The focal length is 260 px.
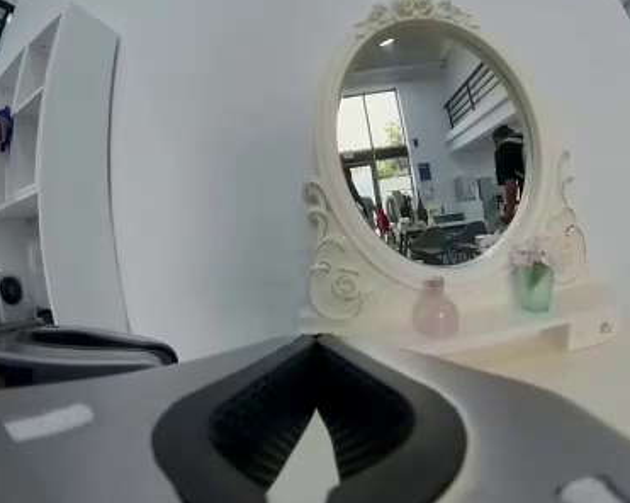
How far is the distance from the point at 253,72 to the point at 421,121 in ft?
1.426

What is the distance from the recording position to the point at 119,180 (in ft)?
2.258

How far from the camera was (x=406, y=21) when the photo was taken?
0.416 m

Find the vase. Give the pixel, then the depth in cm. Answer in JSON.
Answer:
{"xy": [534, 282], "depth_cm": 41.7}

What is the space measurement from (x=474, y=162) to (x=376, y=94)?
26.8 centimetres

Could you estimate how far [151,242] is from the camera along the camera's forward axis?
2.258ft

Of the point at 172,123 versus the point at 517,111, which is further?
the point at 172,123

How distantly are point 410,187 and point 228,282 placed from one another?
0.497 m

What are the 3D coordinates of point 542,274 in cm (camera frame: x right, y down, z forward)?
(43.2, 6.0, 39.8)

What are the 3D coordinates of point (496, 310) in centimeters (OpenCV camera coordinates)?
(38.8, 13.8, 48.8)

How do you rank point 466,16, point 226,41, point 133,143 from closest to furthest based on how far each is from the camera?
point 466,16, point 226,41, point 133,143

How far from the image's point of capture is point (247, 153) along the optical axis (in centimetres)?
58.5

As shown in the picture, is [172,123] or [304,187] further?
[172,123]

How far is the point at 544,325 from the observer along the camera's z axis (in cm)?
38.5

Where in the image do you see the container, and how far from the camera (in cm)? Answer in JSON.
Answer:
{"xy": [435, 313], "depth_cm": 45.3}

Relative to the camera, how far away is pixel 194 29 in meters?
0.558

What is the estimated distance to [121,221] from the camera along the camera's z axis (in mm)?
706

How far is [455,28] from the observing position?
1.314 feet

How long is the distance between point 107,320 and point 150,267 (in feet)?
0.739
